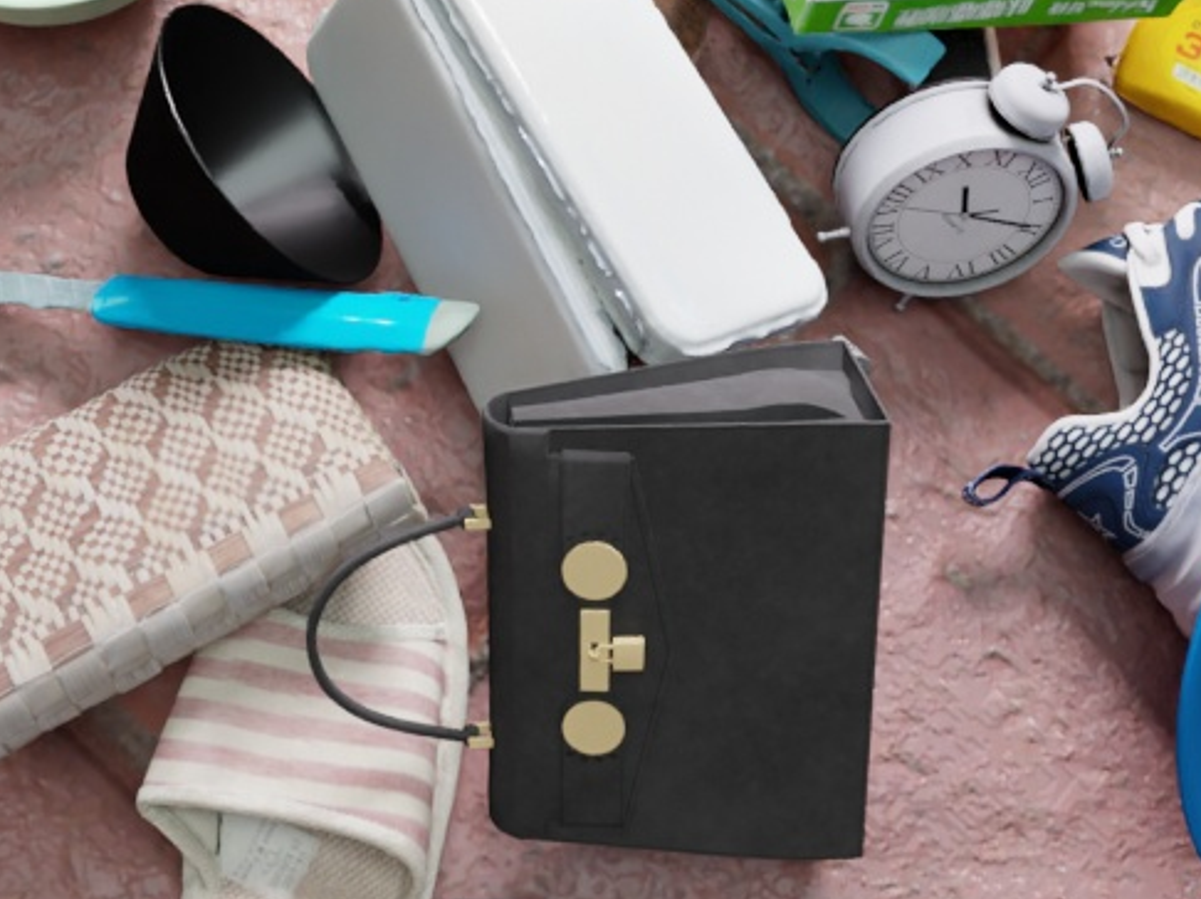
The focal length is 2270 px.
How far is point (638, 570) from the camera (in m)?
0.770
